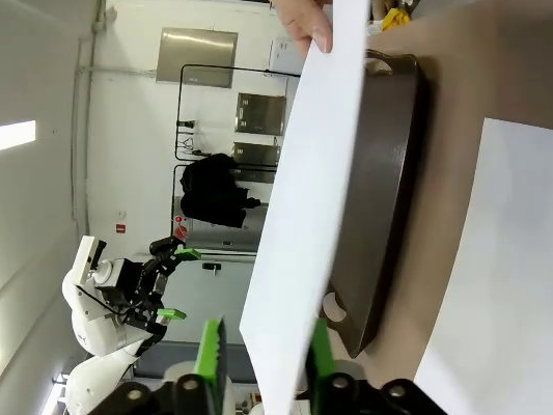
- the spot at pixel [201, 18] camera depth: 376.8 centimetres
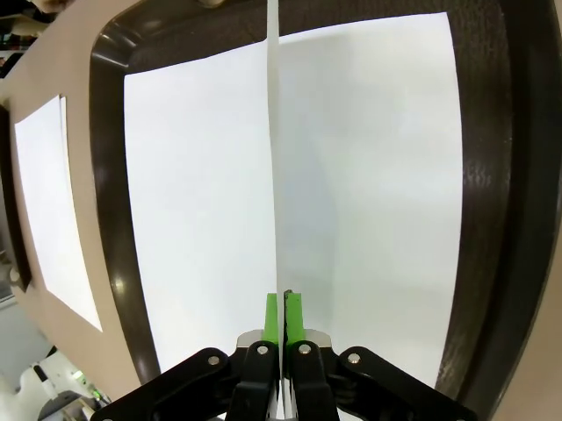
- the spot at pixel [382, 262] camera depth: 14.9 centimetres
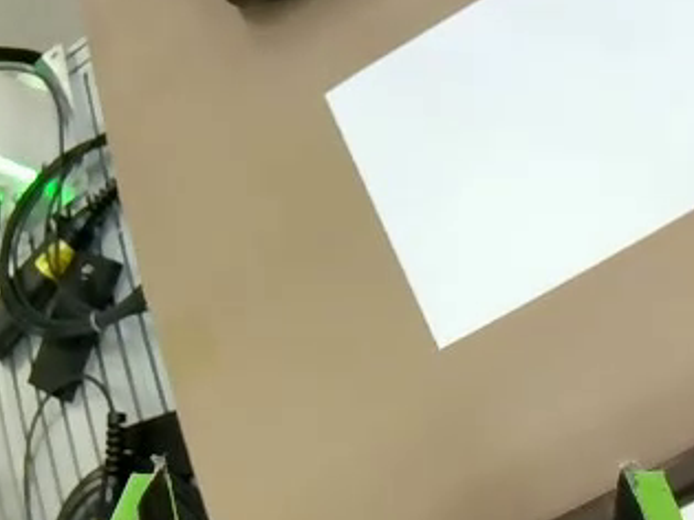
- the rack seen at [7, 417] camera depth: 79.6 centimetres
